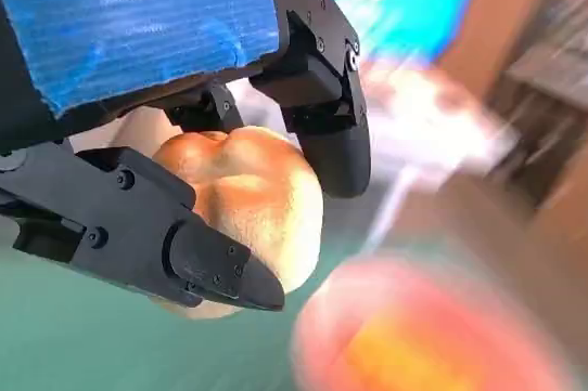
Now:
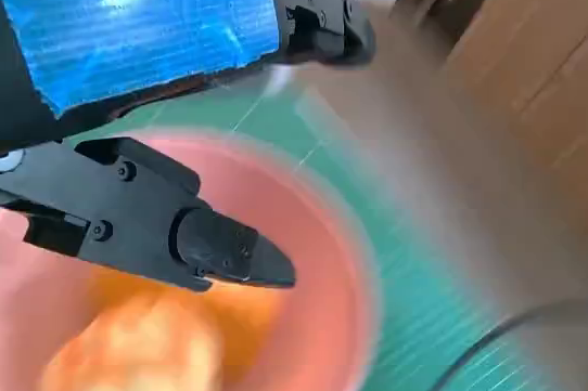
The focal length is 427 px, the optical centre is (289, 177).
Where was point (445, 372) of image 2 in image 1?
out of view
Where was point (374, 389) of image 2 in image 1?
out of view
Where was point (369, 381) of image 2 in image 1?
out of view
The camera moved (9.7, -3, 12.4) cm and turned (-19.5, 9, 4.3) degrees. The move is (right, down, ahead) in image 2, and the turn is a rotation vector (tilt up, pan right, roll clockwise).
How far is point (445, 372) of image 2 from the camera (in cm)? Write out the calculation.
In image 1: out of view, so can't triangulate
Estimated depth ≈ 32.9 cm
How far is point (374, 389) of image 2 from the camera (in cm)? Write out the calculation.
In image 1: out of view, so can't triangulate
Estimated depth ≈ 30.1 cm
